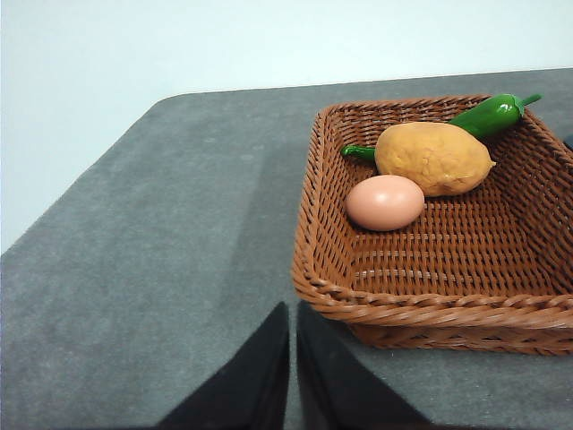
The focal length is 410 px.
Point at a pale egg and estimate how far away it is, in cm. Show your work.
Pixel: (385, 202)
Endpoints: (346, 202), (424, 202)
Size in the image = 424 - 346 = 78 px
Real size ≈ 6.0 cm
Depth = focal length · real size / size in the image = 410 · 6.0 / 78 = 31.5 cm
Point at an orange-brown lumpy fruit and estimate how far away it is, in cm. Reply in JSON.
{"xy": [434, 159], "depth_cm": 32.1}
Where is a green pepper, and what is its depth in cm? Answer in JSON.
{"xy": [488, 113], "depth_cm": 36.1}
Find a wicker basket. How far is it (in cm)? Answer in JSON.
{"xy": [331, 270], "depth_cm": 25.8}
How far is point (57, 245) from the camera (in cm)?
36.4
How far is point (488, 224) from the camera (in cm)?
32.1
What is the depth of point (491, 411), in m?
0.211
